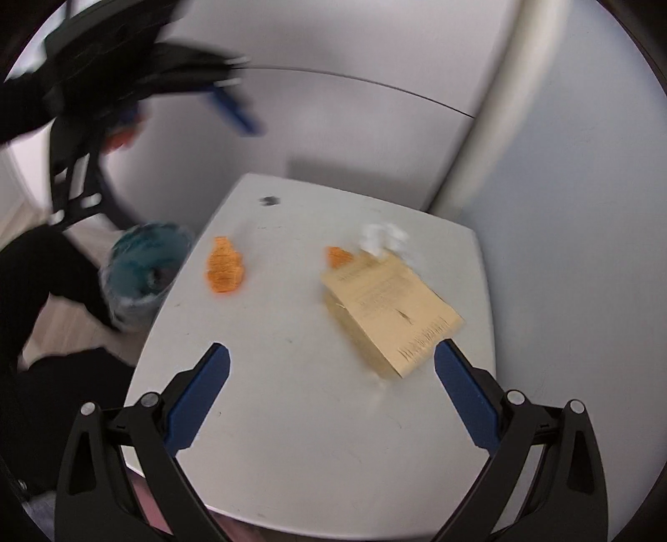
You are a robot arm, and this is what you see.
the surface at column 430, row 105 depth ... 28.0 cm.
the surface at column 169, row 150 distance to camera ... 41.3 cm.
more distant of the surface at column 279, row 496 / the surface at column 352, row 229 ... The surface at column 352, row 229.
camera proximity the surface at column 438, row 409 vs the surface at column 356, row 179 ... The surface at column 438, row 409.
